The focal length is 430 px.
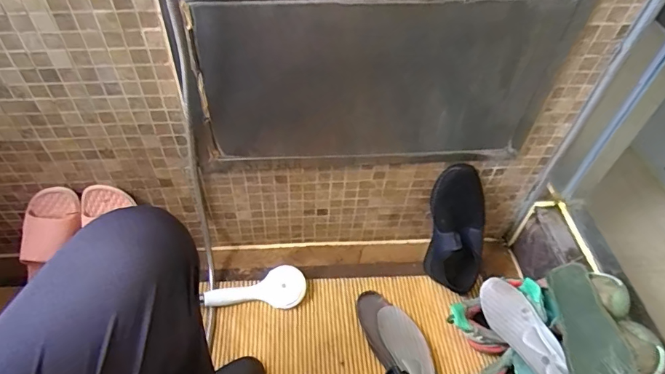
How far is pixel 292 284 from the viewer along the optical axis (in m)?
0.907

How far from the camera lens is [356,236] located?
1.020 m

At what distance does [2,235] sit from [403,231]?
903mm

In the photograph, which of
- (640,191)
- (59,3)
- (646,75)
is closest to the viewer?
(59,3)

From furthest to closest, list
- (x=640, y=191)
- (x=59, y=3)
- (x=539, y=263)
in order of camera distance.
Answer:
(x=640, y=191) → (x=539, y=263) → (x=59, y=3)

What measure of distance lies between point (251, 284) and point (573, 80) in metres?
0.716

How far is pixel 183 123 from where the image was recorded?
28.24 inches

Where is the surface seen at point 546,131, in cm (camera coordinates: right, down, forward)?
(39.1, -10.3, 82.2)

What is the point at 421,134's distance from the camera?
784mm

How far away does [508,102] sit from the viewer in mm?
737

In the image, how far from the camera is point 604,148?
842 mm

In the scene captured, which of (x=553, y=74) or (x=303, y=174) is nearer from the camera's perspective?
(x=553, y=74)

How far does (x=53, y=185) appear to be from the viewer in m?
0.812

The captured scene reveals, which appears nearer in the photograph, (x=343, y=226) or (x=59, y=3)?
(x=59, y=3)

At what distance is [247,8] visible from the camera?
57.7cm

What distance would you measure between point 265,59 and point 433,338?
0.629 m

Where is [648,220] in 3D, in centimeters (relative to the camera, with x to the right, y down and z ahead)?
(78.0, 8.1, 112.8)

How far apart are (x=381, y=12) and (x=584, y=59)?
1.142 ft

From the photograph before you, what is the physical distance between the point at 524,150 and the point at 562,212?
0.575 ft

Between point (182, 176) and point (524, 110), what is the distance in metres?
0.630

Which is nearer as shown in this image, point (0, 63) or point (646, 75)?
point (0, 63)

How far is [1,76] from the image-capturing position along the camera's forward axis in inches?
24.77

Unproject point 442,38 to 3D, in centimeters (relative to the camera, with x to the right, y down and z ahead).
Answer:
(16.1, -22.0, 64.6)
